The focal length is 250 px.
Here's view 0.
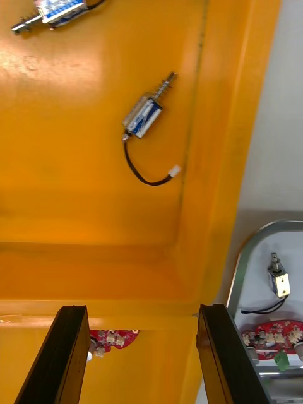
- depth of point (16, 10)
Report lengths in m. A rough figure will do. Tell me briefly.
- I'd estimate 0.17 m.
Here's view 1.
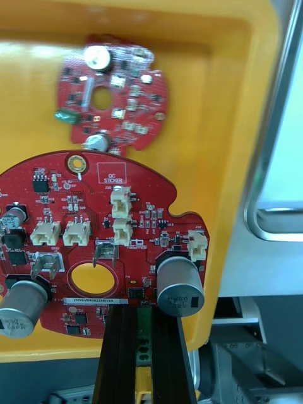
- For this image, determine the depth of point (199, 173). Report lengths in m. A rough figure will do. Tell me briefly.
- It's about 0.23 m away.
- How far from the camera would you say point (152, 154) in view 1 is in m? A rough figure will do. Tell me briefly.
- Its depth is about 0.23 m.
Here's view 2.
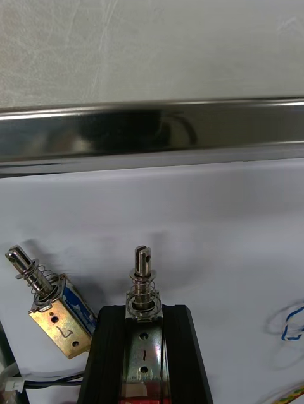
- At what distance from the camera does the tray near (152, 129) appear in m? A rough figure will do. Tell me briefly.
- Roughly 0.06 m.
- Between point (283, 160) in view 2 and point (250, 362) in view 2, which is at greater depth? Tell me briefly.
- Point (250, 362) in view 2 is the more distant one.
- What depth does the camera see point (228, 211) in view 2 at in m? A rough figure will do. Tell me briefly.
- The depth is 0.10 m.
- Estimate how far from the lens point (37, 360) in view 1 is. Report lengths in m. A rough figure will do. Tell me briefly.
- It's about 0.24 m away.
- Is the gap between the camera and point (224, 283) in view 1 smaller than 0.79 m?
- yes
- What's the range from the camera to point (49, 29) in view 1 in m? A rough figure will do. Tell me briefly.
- Somewhere near 0.18 m.
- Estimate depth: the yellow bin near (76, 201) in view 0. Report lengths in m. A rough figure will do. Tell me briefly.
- Approximately 0.22 m.
